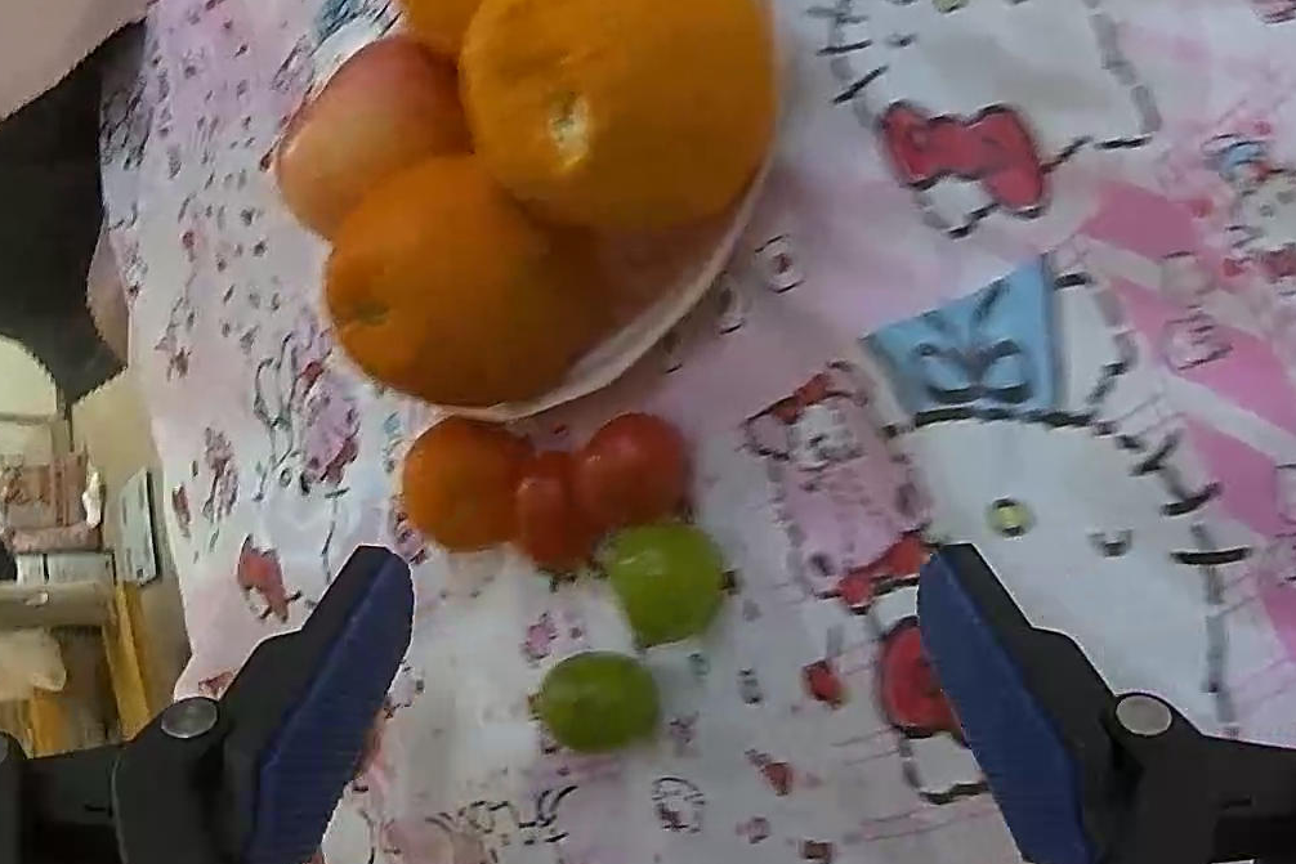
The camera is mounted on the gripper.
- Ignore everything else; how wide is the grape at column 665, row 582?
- 3.1 cm
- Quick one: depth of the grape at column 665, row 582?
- 20.7 cm
